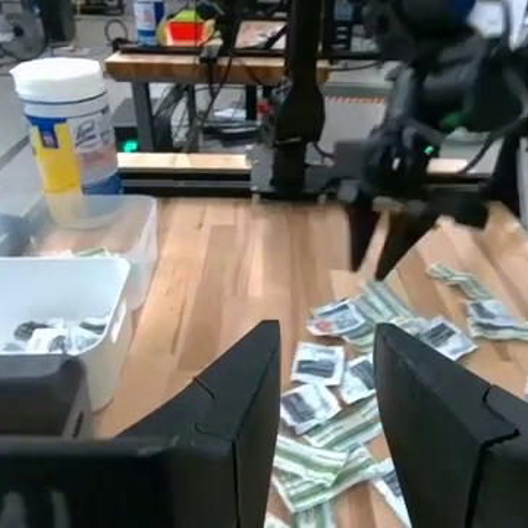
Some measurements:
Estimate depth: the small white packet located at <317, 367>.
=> 473 mm
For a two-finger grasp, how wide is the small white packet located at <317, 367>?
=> 50 mm
